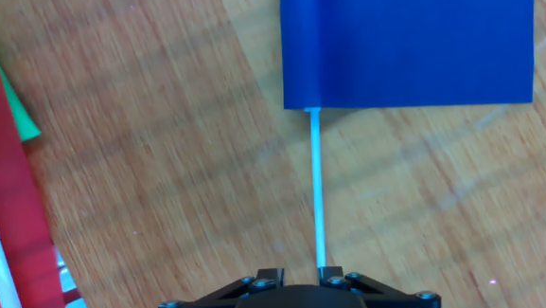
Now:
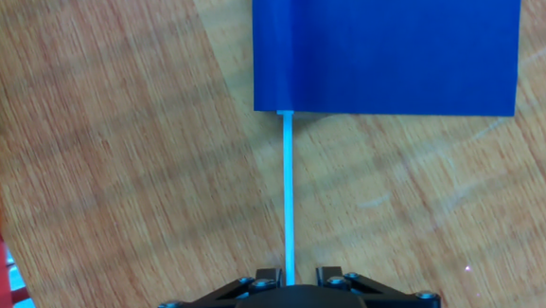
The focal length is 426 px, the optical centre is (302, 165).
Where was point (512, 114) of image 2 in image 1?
[530, 100]
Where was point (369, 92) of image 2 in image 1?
[394, 86]
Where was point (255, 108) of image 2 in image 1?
[285, 106]
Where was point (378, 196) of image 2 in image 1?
[407, 185]
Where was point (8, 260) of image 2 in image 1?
[58, 263]
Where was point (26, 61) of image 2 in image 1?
[69, 72]
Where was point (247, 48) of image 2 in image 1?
[277, 51]
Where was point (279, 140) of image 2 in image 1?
[308, 136]
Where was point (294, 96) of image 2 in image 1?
[324, 93]
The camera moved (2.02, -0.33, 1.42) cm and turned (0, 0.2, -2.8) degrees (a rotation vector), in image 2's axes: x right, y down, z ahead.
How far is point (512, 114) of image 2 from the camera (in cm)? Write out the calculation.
In image 1: (530, 100)
Lens distortion: small
With the camera's turn undone = (530, 100) rotated by (0, -0.2, 2.8) degrees = (531, 111)
Shift in x = 531 - 512 = 19 px
Pixels from centre = 531 - 302 = 229 px
Depth = (focal length * move right - pixels from centre * move ahead) / shift = (426 * 2.02 - 229 * 1.42) / 19 = (860.52 - 325.18) / 19 = 535.34 / 19 = 28.2 cm
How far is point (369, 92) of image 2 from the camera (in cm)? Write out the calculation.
In image 1: (394, 86)
Lens distortion: small
With the camera's turn undone = (394, 86) rotated by (0, -0.2, 2.8) degrees = (396, 91)
Shift in x = 396 - 369 = 27 px
Pixels from centre = 396 - 302 = 94 px
Depth = (focal length * move right - pixels from centre * move ahead) / shift = (426 * 2.02 - 94 * 1.42) / 27 = (860.52 - 133.48) / 27 = 727.04 / 27 = 26.9 cm
